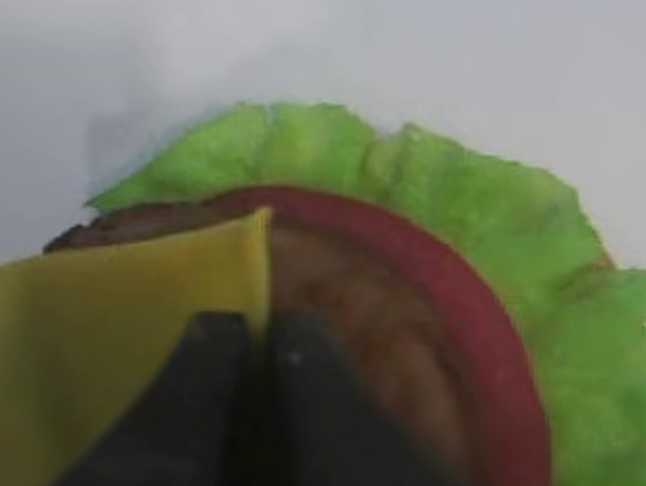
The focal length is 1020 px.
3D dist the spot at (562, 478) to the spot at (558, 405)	11 mm
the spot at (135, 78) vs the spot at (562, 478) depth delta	46 mm
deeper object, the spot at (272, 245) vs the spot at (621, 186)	the spot at (621, 186)
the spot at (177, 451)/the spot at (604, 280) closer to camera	the spot at (177, 451)
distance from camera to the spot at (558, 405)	169 mm
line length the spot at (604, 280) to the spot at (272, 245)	54 mm
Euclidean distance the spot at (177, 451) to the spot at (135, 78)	141 mm
